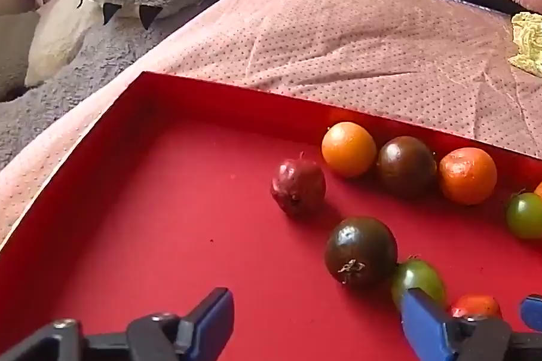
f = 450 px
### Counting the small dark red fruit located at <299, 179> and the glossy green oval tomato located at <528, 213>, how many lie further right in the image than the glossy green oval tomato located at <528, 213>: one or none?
none

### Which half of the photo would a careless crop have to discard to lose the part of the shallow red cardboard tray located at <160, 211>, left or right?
left

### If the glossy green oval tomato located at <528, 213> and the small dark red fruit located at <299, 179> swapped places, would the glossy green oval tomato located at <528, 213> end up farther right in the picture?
no

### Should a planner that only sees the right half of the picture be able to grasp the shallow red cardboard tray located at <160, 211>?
no

